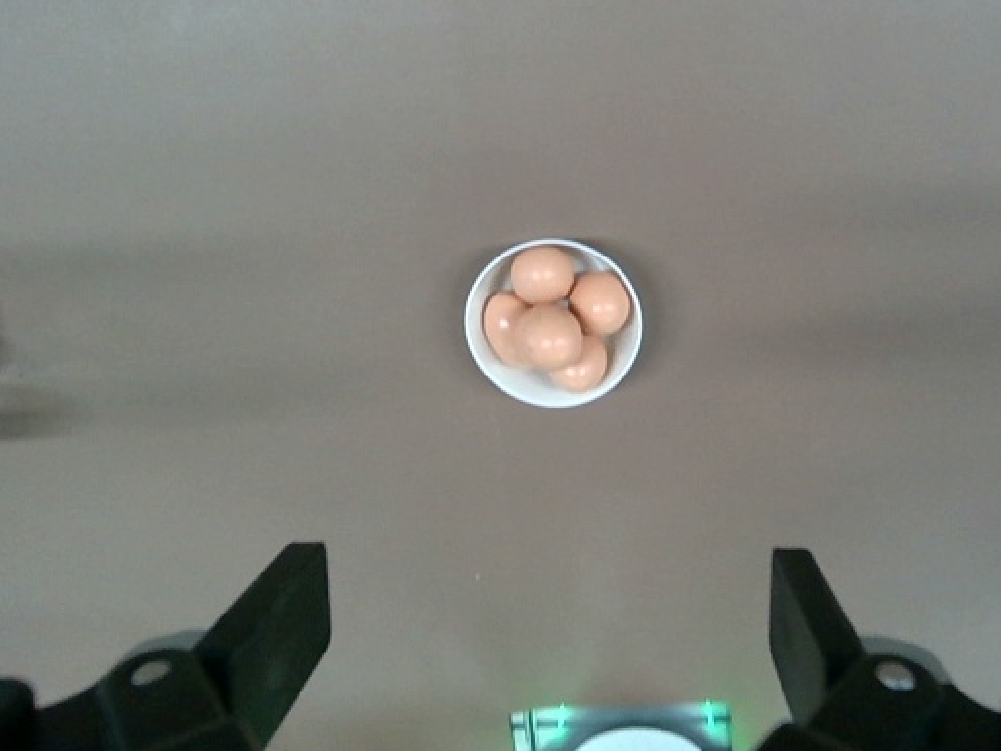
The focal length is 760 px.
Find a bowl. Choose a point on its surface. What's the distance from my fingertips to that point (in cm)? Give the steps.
Where the fingertips would meet: pixel (556, 564), depth ≈ 16.4 cm
Bowl: pixel (533, 389), depth ≈ 53.5 cm
Ahead = object depth - fingertip depth = 53.5 - 16.4 = 37.1 cm
Right of the fingertips ≈ -4.0 cm
Down from the fingertips ≈ 1.1 cm
Total distance = sqrt(ahead^2 + right^2 + down^2) = sqrt(37.1^2 + (-4.0)^2 + 1.1^2) = 37.3 cm
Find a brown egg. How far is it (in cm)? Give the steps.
Pixel: (543, 272)
Opposite edges: (512, 275), (572, 275)
Apparent span = 572 - 512 = 60 px
Actual span ≈ 4.0 cm
Depth = focal length * actual span / apparent span = 760 * 4.0 / 60 = 50.7 cm
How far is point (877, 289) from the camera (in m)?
0.549
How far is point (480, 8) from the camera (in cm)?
49.4
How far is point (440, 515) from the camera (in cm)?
61.3
